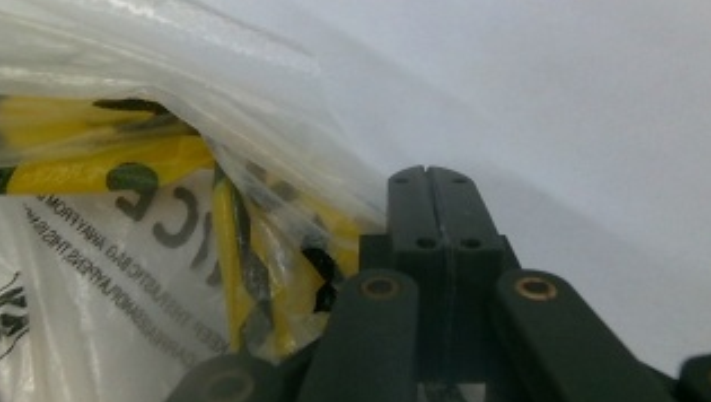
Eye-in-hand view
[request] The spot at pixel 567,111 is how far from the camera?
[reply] around 12cm
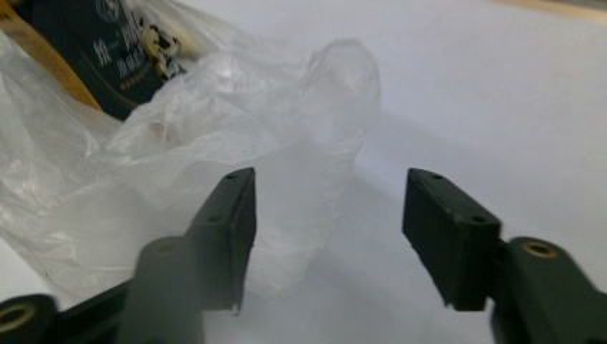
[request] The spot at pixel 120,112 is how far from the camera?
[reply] around 17cm
